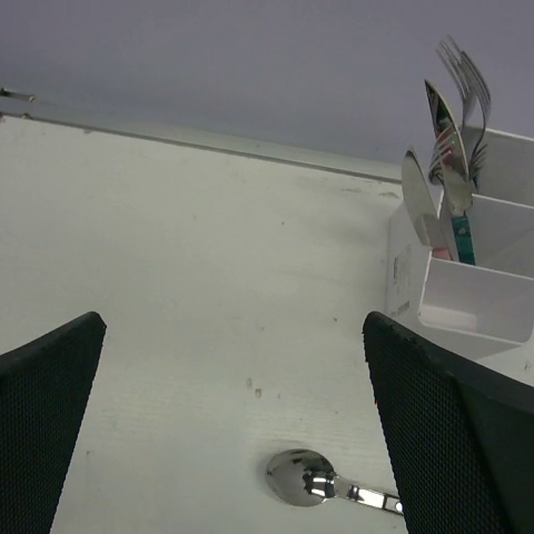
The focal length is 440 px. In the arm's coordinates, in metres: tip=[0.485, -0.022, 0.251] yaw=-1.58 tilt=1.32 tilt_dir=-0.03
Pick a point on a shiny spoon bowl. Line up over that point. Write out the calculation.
Shiny spoon bowl: at (303, 477)
Spot straight below the gripper: (213, 430)
Gap right in the image ≈ 0.070 m
Gap up in the image ≈ -0.035 m
Image right, in the arm's axes = (cos(yaw), sin(yaw)) = (cos(-1.58), sin(-1.58)) = (-0.009, -1.000)
Image up, in the arm's axes = (-sin(yaw), cos(yaw)) = (1.000, -0.009)
Move = gap right × image right + gap up × image up = 0.070 × (-0.009, -1.000) + (-0.035) × (1.000, -0.009) = (-0.036, -0.070) m
Target = tip + move = (0.485, -0.022) + (-0.036, -0.070) = (0.449, -0.092) m
Distance to move = √((-0.036)² + (-0.070)²) = 0.079 m
Lined up before the move (within 0.02 m)? 0.079 ≥ 0.02, so no
